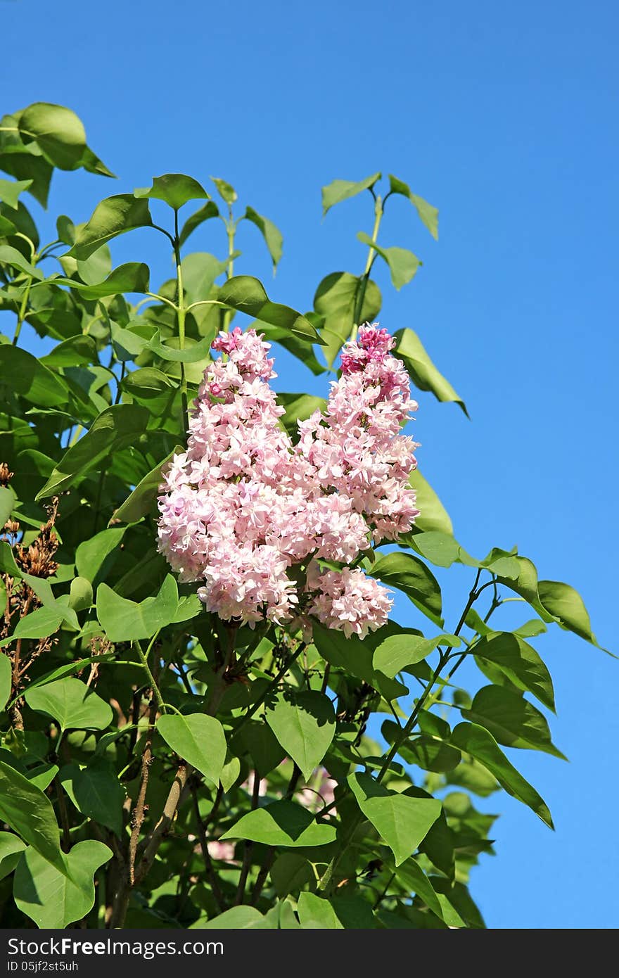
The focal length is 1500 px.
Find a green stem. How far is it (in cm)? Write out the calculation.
Location: (394, 746)
Edge pixels: (321, 890), (479, 570)
Size in the image = √((479 − 321)² + (890 − 570)²) = 357 px
Real size ≈ 20.0 cm
Depth = focal length × real size ÷ size in the image = 1500 × 20.0 ÷ 357 = 84.0 cm
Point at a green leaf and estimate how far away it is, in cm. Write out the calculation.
Location: (282, 827)
Edge pixels: (229, 829), (335, 829)
Size in the image = 335 − 229 = 106 px
Real size ≈ 5.8 cm
Depth = focal length × real size ÷ size in the image = 1500 × 5.8 ÷ 106 = 82.1 cm
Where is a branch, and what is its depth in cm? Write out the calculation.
Location: (207, 853)
Edge pixels: (192, 779), (220, 912)
Size in the image = √((220 − 192)² + (912 − 779)²) = 136 px
Real size ≈ 8.2 cm
Depth = focal length × real size ÷ size in the image = 1500 × 8.2 ÷ 136 = 90.4 cm
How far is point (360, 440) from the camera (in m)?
0.810
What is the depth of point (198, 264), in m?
1.077
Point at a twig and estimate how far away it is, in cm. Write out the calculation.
Location: (247, 844)
Edge pixels: (238, 905), (257, 772)
Size in the image = √((257 − 238)² + (905 − 772)²) = 134 px
Real size ≈ 8.2 cm
Depth = focal length × real size ÷ size in the image = 1500 × 8.2 ÷ 134 = 91.8 cm
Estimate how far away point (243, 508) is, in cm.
79.3
